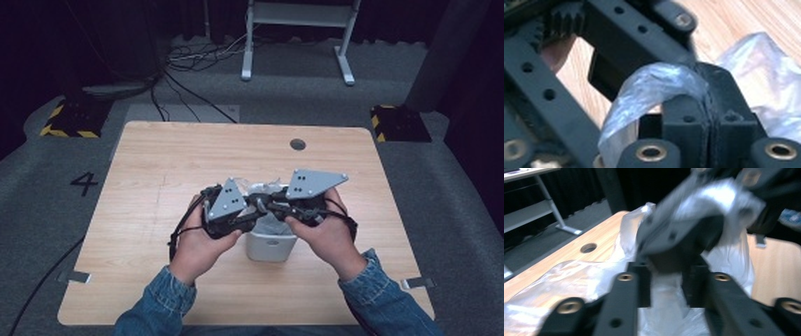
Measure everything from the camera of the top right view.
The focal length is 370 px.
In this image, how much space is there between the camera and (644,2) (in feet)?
0.43

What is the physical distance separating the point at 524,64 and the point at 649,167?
0.04m

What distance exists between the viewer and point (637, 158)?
0.274 feet

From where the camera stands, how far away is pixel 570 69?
430 mm

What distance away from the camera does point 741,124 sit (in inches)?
3.81

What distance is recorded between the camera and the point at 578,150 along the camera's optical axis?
8.7 centimetres

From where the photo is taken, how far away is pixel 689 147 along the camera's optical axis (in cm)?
9.8

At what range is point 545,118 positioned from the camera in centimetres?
8.8

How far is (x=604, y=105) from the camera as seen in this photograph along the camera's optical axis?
0.39m

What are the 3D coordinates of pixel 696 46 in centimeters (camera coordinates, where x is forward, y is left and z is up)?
(48.2, -5.8, 5.0)

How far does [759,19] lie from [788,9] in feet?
0.23

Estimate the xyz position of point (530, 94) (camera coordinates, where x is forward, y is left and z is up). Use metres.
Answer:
(0.088, 0.029, -0.003)

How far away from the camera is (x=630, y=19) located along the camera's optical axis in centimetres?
12.6

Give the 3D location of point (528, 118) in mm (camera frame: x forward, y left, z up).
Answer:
(93, 31, -9)
